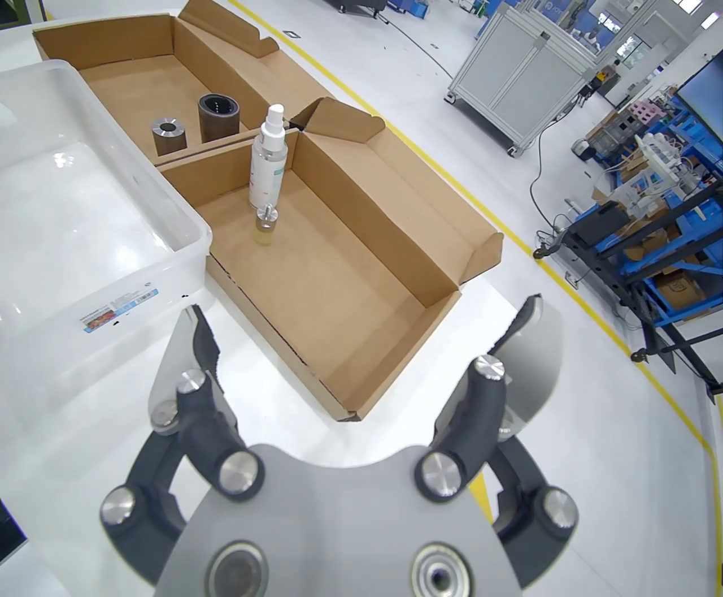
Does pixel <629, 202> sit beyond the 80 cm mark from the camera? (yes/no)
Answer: Yes.
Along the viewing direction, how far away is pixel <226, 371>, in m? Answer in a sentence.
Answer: In this image, the depth of pixel <226, 371> is roughly 0.280 m.
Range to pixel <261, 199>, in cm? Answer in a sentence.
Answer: In this image, the depth of pixel <261, 199> is roughly 36.2 cm.
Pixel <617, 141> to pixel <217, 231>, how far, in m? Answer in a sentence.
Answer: Pixel <617, 141> and pixel <217, 231> sit about 5.294 m from each other.
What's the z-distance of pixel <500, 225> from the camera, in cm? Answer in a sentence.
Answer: Relative to the camera, pixel <500, 225> sits at a depth of 181.2 cm.
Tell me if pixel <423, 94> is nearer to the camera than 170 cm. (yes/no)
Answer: No.
